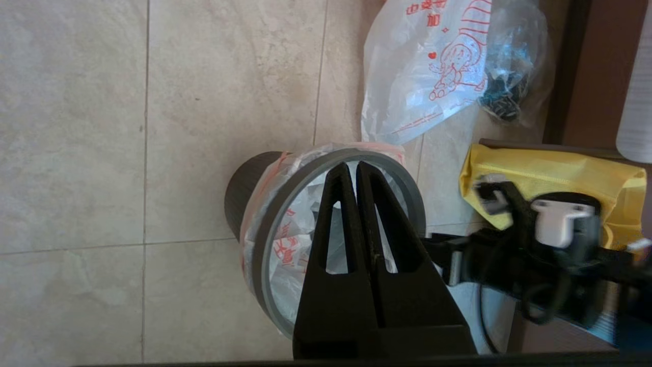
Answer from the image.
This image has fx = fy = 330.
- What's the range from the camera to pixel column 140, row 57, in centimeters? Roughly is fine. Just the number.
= 51
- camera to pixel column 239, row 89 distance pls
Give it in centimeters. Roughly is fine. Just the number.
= 59
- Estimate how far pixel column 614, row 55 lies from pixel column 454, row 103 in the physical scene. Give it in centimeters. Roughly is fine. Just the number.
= 50
